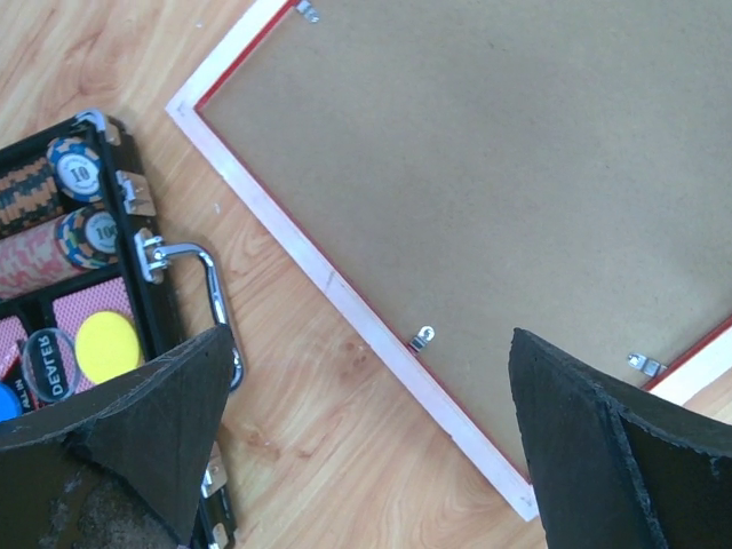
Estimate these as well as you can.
Identify the one closer to the camera: point 193,379 or the little metal clips located at 420,336.
point 193,379

Report the depth value at point 174,62. Measure in cm.
34.3 centimetres

Work out how far point 706,221 is from the camera's viewpoint. Measure in cm.
26.4 centimetres

the camera and point 492,525 more than 70 centimetres apart?
no

How much distance lies between point 92,172 and the little metal clips located at 420,336, point to point in cm?
24.0 centimetres

distance from camera to point 92,172 in cm?
32.7 centimetres

how far away is point 287,477 from the camera in this shot
Measure in cm.
32.3 centimetres

